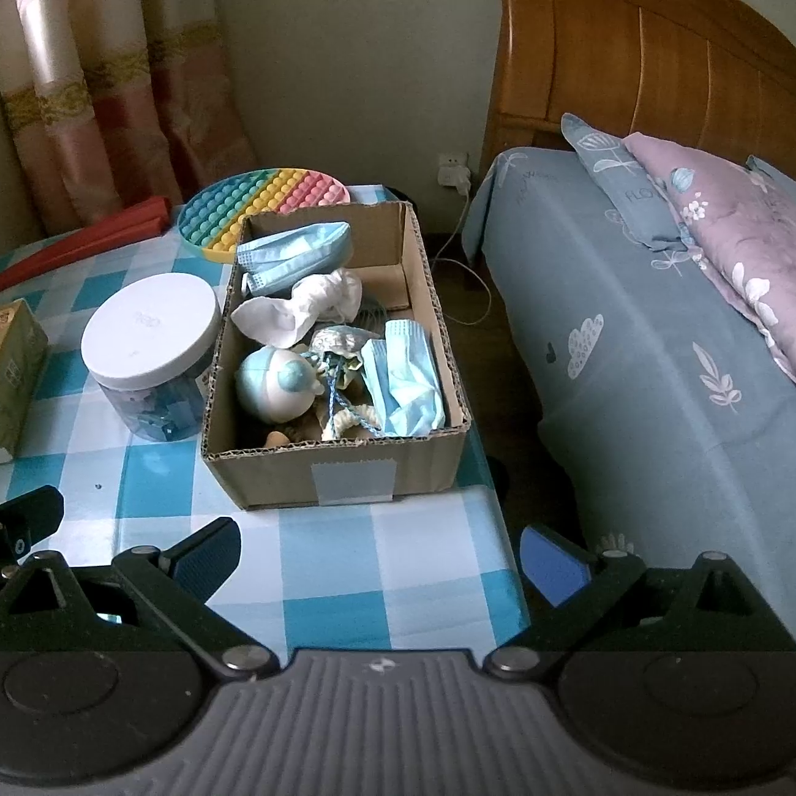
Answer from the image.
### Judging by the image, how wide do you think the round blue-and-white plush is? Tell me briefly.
The round blue-and-white plush: about 4.9cm.

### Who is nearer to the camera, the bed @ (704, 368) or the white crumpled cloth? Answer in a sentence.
The white crumpled cloth is in front.

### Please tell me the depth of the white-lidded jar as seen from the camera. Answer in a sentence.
It's 23.9cm away.

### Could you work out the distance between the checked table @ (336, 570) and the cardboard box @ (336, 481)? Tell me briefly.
~5.1cm

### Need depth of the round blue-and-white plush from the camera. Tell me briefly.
About 25.3cm.

